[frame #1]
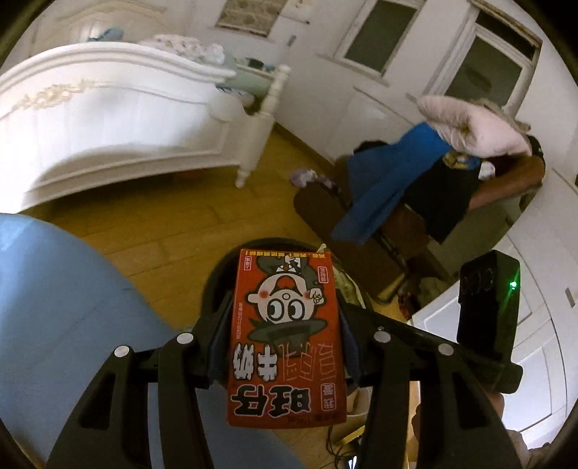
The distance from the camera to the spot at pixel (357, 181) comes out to 35.0 inches.
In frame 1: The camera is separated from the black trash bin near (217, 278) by 11.5 inches.
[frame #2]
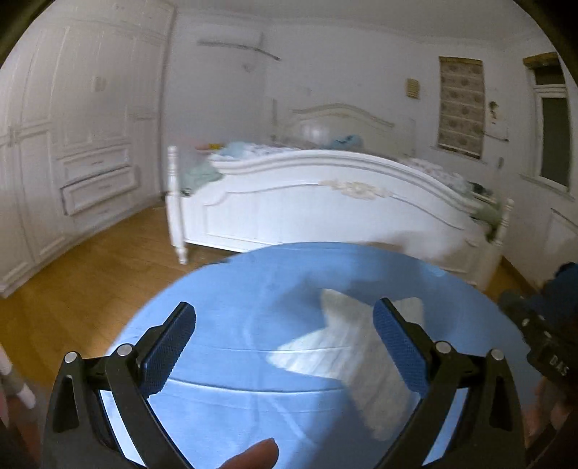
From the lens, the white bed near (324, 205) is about 38.9 inches away.
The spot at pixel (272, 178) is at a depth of 38.3 inches.
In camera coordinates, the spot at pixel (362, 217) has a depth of 38.6 inches.
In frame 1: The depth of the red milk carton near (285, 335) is 3.5 inches.
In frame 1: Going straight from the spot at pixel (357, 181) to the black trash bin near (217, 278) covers 30.8 inches.
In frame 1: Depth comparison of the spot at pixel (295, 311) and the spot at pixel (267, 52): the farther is the spot at pixel (267, 52).
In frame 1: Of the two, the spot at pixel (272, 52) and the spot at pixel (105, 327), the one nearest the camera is the spot at pixel (105, 327).
